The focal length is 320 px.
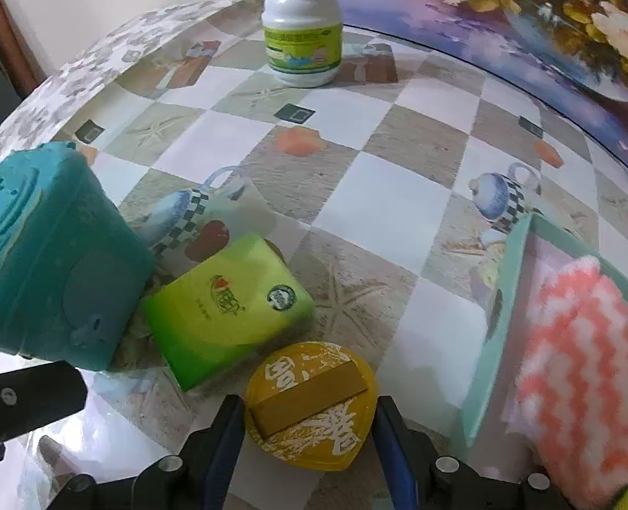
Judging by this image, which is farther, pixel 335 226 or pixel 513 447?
pixel 335 226

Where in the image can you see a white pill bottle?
(301, 26)

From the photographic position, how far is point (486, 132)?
219 mm

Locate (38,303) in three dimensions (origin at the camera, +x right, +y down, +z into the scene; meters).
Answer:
(-0.098, 0.012, 0.083)

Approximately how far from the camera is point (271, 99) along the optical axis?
9.22 inches

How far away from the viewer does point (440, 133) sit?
21.4 centimetres

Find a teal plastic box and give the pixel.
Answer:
(36, 258)

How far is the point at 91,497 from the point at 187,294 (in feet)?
0.300

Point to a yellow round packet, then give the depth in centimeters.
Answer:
[311, 411], 10.4 centimeters

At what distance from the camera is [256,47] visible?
0.942 feet

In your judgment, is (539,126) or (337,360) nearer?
(337,360)

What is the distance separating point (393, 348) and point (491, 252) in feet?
0.277

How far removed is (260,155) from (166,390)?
15.0cm

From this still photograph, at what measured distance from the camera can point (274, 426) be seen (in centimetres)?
10.1

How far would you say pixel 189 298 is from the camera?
0.128m

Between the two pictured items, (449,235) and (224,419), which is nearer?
(224,419)

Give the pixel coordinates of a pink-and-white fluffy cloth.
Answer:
(582, 377)

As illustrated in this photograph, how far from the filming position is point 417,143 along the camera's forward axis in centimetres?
20.8

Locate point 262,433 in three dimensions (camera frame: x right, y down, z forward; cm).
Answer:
(-1.8, 6.2, 10.0)

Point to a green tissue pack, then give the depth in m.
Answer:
(227, 309), 0.125 m

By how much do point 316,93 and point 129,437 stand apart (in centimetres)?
26.4

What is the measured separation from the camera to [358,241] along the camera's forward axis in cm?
16.9

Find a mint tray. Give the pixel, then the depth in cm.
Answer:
(493, 342), 12.4 cm
